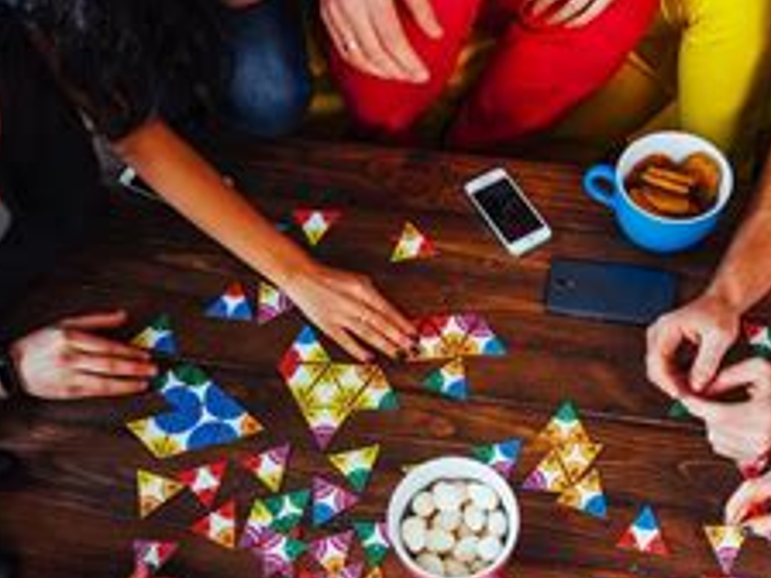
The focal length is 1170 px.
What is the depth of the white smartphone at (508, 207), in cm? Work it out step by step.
Edge pixels: (479, 174), (536, 250)
Real span parallel to the image plane ≈ 14.3 cm
Span in the image = √((536 − 479)² + (250 − 174)²) = 95 px
Depth = focal length × real span / span in the image = 1170 × 14.3 / 95 = 176.1 cm
